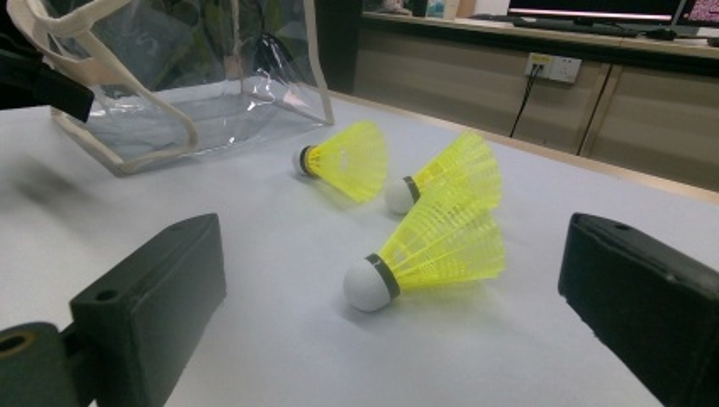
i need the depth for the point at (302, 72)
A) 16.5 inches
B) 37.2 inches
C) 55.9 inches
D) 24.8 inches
A)
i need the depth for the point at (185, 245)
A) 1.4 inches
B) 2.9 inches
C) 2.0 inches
B)
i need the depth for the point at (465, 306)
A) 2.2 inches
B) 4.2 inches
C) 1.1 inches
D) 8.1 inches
D)
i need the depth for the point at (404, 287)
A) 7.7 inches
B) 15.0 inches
A)
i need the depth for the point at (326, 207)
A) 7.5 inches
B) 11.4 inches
B)
